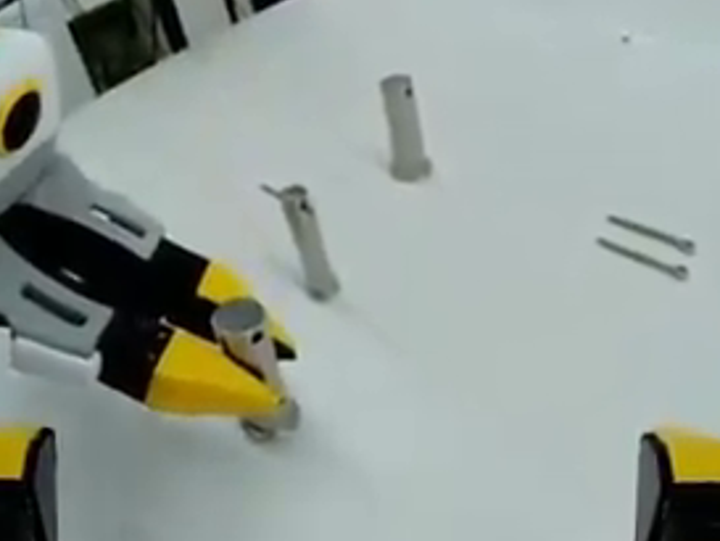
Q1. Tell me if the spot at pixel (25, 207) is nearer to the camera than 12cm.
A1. No.

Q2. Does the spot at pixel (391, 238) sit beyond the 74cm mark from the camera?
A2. No.

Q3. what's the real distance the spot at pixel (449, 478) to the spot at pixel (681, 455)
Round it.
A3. They're about 12cm apart.

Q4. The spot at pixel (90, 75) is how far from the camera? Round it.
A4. Its depth is about 186cm.

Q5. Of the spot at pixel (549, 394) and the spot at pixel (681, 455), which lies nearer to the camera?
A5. Going with the spot at pixel (681, 455).

